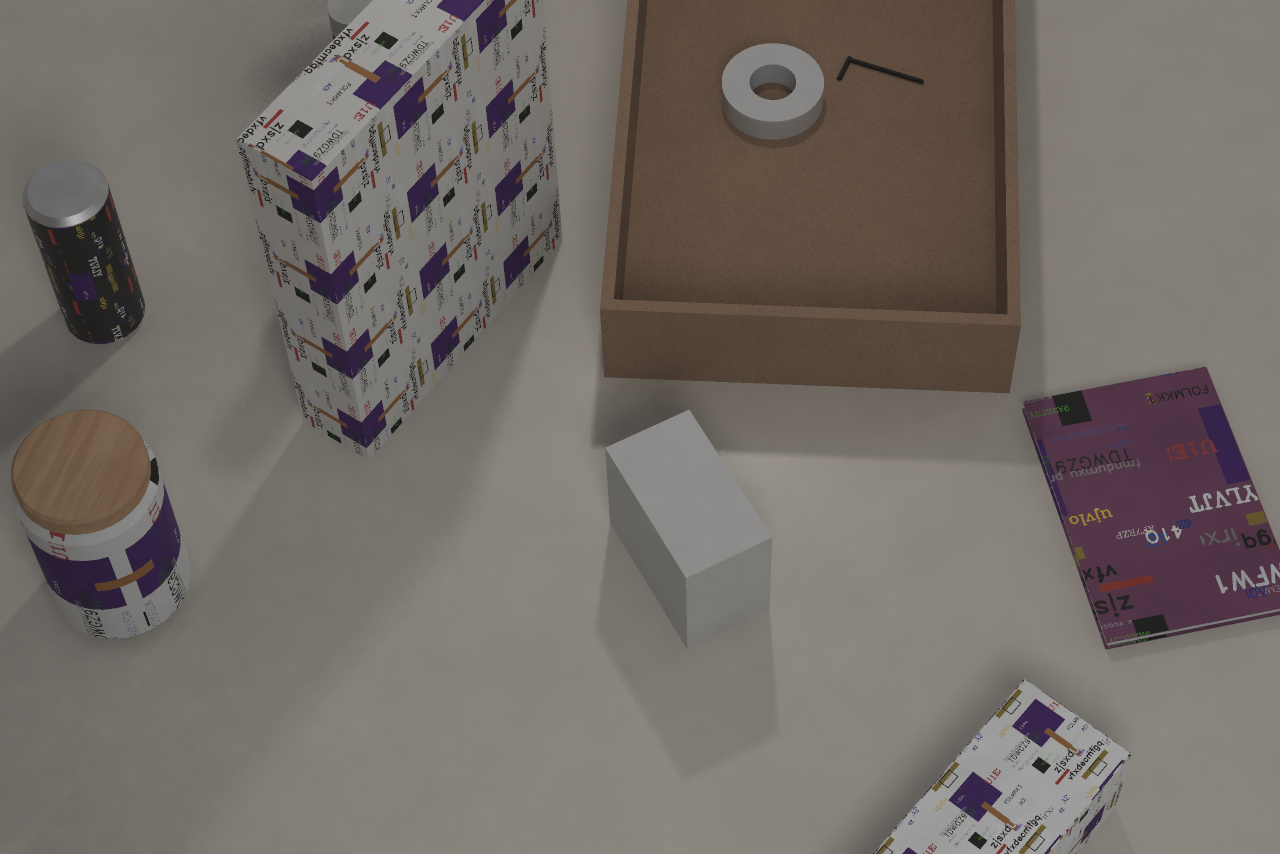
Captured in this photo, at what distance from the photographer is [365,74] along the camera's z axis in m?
1.467

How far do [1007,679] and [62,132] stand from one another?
0.755 m

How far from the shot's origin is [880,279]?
172.9 cm

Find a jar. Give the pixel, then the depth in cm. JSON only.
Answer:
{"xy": [100, 523], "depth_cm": 149.2}

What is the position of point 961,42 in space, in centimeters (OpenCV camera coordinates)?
(22.5, -26.9, 184.0)

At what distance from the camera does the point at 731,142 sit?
1.795m

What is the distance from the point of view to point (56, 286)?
1672mm

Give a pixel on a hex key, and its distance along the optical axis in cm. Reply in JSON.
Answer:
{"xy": [876, 68], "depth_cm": 182.5}

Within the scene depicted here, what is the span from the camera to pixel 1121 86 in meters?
1.818

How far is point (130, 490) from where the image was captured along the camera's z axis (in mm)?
1496

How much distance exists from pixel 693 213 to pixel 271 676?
430mm

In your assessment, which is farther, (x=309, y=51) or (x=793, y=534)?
(x=309, y=51)

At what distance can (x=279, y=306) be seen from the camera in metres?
1.574

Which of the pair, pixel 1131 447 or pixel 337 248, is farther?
pixel 1131 447

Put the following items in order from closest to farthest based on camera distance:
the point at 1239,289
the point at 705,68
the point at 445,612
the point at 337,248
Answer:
1. the point at 337,248
2. the point at 445,612
3. the point at 1239,289
4. the point at 705,68

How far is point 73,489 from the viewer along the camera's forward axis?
1.497 m

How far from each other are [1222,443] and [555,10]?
569mm

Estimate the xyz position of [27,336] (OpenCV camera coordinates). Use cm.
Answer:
(-40.2, -5.9, 172.4)

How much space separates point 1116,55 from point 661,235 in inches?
13.90
